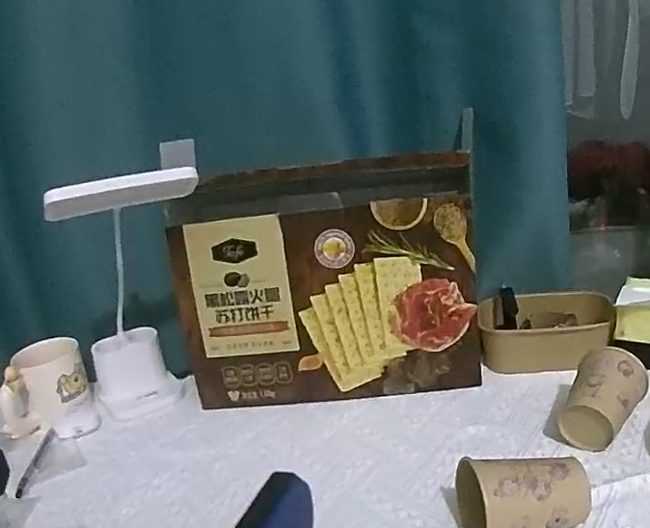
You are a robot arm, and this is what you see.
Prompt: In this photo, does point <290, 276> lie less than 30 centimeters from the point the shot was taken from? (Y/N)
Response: N

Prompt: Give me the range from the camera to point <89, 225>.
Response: 74.6 centimeters

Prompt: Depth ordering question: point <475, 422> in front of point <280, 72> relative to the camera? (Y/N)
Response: Y

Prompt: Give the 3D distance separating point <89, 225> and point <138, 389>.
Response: 22.1 centimeters

